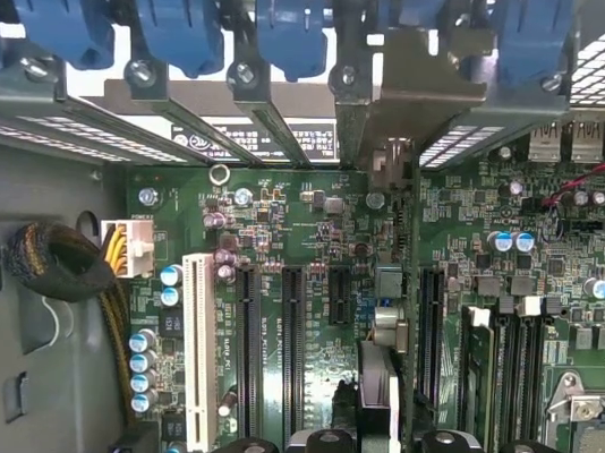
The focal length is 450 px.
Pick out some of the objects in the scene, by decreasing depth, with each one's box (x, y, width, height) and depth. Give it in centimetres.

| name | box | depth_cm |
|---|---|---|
| black expansion slot | [519, 317, 30, 124] | 20.1 |
| black expansion slot | [282, 266, 24, 182] | 20.0 |
| black expansion slot | [418, 268, 27, 148] | 19.8 |
| black expansion slot | [235, 266, 28, 171] | 19.7 |
| black expansion slot | [327, 266, 24, 59] | 19.7 |
| blue silver capacitor | [130, 390, 27, 23] | 19.6 |
| blue silver capacitor | [129, 350, 27, 24] | 19.5 |
| blue silver capacitor | [128, 328, 28, 25] | 19.4 |
| blue silver capacitor | [487, 231, 26, 22] | 19.3 |
| blue silver capacitor | [512, 232, 24, 22] | 19.3 |
| blue silver capacitor | [161, 287, 20, 20] | 19.3 |
| white expansion slot | [182, 254, 36, 199] | 19.0 |
| white power connector | [101, 220, 53, 59] | 18.1 |
| black cable bundle | [3, 222, 132, 202] | 13.9 |

